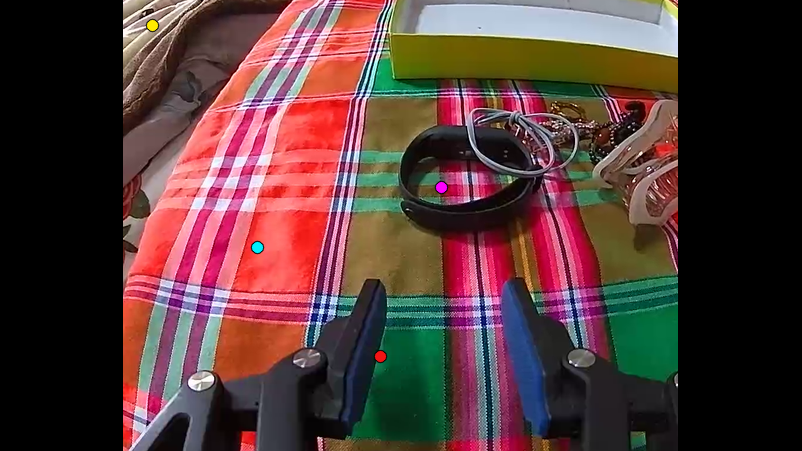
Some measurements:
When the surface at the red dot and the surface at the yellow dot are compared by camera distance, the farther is the surface at the yellow dot.
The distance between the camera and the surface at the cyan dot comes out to 0.161 metres.
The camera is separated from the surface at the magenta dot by 0.173 metres.
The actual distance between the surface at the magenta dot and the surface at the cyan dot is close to 0.092 metres.
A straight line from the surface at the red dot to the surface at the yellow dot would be 0.708 metres long.
